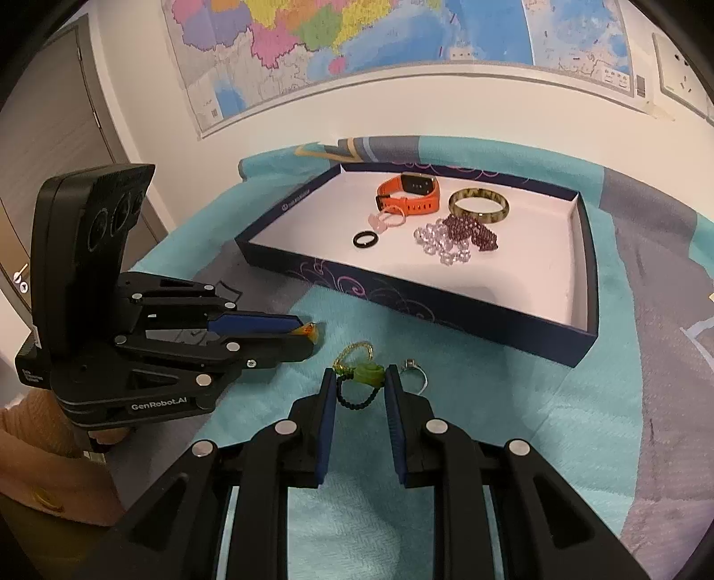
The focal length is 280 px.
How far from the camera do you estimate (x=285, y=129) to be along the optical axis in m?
0.434

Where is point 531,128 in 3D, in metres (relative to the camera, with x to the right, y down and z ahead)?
(0.215, -0.224, 0.233)

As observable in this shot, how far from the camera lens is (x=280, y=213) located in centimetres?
28.2

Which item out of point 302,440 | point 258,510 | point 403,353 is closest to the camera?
point 258,510

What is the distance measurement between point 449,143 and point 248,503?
0.395m

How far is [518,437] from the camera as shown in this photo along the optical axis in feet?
0.351

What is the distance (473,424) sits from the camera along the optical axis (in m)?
0.119

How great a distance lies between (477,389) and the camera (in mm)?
131

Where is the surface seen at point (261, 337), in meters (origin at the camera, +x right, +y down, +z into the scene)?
(-0.053, 0.016, 0.142)

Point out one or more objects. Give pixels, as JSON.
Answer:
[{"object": "green flower ring", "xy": [368, 374]}]

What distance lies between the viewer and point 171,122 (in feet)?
1.870

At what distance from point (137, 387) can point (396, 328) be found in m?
0.149

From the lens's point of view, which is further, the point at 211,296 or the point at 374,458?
the point at 211,296

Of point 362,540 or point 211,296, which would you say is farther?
point 211,296

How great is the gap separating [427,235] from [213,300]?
17.1 centimetres

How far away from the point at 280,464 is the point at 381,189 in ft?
0.916

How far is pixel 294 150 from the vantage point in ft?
1.444

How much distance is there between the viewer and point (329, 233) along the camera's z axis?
0.866ft
